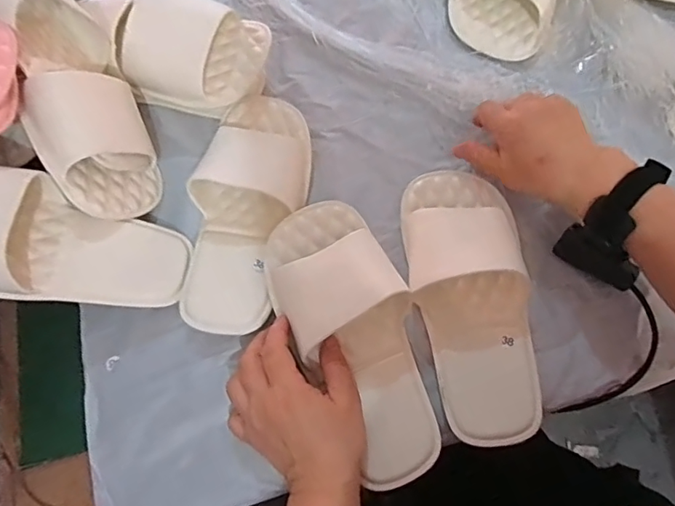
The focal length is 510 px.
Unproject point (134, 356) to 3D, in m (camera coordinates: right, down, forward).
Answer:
(-0.168, 0.088, 0.455)

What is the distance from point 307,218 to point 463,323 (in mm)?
163

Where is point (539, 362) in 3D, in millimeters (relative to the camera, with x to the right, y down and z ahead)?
(173, 93, 411)

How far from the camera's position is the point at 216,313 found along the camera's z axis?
439 millimetres

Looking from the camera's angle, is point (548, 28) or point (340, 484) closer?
point (340, 484)

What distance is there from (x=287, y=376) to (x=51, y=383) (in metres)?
0.21

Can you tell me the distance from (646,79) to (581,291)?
0.758ft

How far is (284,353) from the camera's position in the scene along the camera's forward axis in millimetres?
391

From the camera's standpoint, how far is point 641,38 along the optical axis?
0.47 m

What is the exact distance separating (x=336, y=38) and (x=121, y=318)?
0.35 meters

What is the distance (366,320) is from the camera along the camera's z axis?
42.8 cm

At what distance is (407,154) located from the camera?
49.0 centimetres

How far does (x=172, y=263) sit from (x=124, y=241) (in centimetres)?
4.2

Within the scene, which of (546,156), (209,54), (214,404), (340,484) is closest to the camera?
(340,484)

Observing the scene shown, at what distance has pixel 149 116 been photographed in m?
0.54

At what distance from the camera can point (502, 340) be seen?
15.90 inches

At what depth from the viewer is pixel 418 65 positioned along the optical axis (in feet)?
1.70

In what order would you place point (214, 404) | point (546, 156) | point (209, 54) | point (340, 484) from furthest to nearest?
point (209, 54), point (214, 404), point (546, 156), point (340, 484)

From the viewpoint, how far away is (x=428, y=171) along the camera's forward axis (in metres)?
0.48

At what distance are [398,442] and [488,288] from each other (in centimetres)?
14.7

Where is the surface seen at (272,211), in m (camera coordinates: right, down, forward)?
(-0.056, -0.038, 0.480)

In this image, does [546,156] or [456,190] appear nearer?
[546,156]

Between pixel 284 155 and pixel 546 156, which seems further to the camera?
pixel 284 155
